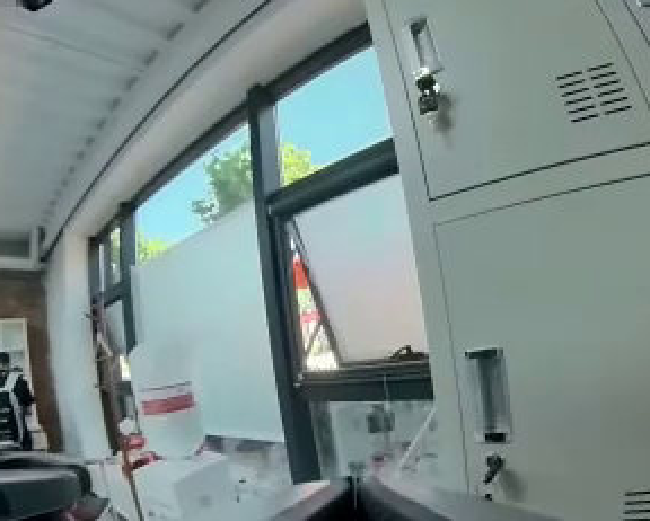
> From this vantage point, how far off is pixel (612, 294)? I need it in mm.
276 millimetres.
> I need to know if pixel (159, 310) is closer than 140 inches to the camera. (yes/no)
Yes.
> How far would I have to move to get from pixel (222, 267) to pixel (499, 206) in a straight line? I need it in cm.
175.9 centimetres.
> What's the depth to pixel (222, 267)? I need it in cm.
192.9 centimetres.
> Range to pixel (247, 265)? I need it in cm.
178.4 centimetres.
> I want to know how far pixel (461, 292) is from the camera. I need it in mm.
377 millimetres.
